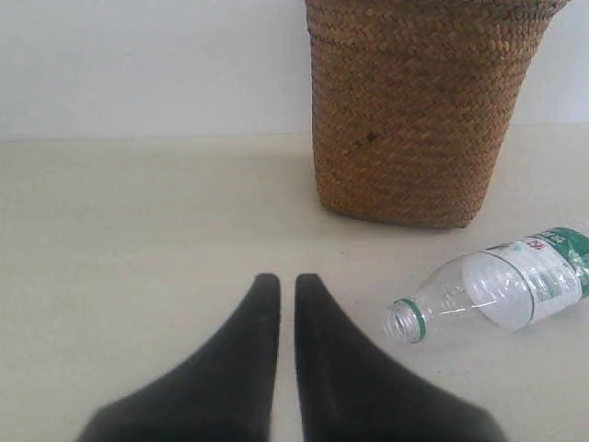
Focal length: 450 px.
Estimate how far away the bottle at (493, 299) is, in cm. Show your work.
Physical span ≈ 6.1 cm
Edge pixels: (479, 252), (502, 327)
Span in pixels = √((502 − 479)² + (327 − 252)²) = 78 px
Distance from the camera = focal length × physical span ÷ span in pixels = 450 × 6.1 ÷ 78 = 35.2 cm
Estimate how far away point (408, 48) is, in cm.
36.1
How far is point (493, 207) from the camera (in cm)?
51.7
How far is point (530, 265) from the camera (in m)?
0.351
